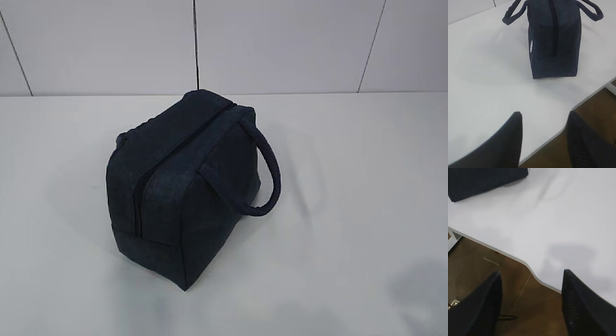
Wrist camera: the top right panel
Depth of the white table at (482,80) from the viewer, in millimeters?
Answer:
It's roughly 538mm from the lens.
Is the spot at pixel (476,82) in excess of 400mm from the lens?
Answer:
yes
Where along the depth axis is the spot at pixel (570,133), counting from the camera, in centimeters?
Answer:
That's 10.7cm.
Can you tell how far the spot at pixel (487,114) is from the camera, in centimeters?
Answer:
The camera is 46.5cm from the spot at pixel (487,114).
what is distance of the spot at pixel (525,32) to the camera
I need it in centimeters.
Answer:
I'd estimate 65.3cm.
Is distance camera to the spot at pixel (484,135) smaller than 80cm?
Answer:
yes
